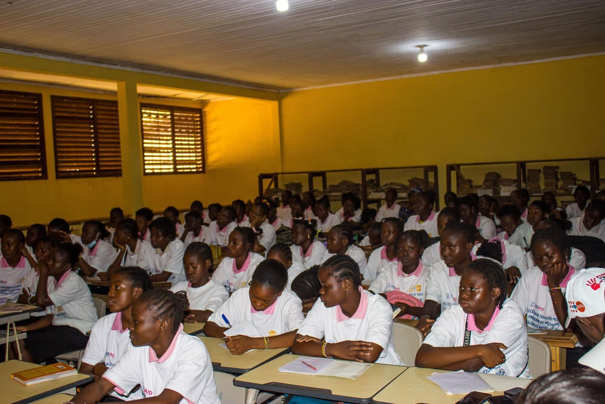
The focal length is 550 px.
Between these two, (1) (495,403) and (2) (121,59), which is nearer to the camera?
(1) (495,403)

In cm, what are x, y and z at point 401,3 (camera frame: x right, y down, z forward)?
(95, -190, 529)

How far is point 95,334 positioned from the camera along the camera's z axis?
9.71 ft

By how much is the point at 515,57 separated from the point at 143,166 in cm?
702

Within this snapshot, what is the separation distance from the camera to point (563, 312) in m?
3.30

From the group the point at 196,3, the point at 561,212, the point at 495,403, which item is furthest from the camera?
the point at 561,212

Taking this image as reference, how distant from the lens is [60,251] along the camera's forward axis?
13.5 ft

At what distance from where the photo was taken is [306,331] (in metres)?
2.93

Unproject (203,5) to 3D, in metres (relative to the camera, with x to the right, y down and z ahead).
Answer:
(-0.91, -1.81, 5.05)

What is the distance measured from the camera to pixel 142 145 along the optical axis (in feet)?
35.4

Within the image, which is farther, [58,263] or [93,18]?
[93,18]

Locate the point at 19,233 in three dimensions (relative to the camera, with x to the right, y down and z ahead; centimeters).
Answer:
(-264, 29, 512)

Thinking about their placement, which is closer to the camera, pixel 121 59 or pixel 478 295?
pixel 478 295

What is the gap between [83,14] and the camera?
5.25m

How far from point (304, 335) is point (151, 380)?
2.73 ft

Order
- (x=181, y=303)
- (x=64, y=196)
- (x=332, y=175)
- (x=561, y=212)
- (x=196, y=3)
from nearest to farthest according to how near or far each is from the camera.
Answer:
(x=181, y=303)
(x=196, y=3)
(x=561, y=212)
(x=64, y=196)
(x=332, y=175)

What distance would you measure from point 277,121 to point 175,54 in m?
4.16

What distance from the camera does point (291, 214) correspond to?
9.38m

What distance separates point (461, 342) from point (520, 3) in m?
4.08

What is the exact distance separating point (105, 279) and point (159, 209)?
5.65 meters

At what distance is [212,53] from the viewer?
727 centimetres

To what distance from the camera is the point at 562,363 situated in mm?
2889

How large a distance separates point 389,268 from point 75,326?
2.40 m
